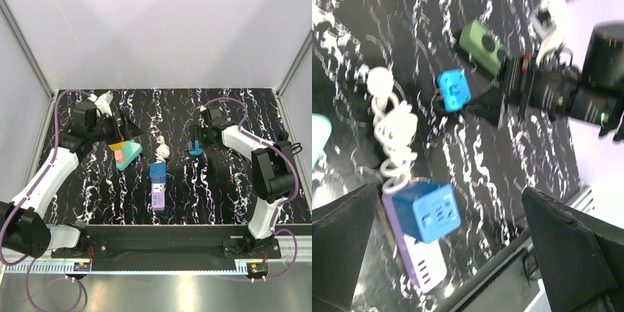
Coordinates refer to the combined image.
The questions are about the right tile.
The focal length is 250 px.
Of the spot at pixel (611, 42) and the spot at pixel (502, 105), the camera is farther from the spot at pixel (502, 105).
The strip at pixel (423, 266) lies at roughly thirty-six centimetres from the camera.
For the spot at pixel (593, 192) versus the spot at pixel (362, 220), the deeper object is the spot at pixel (593, 192).
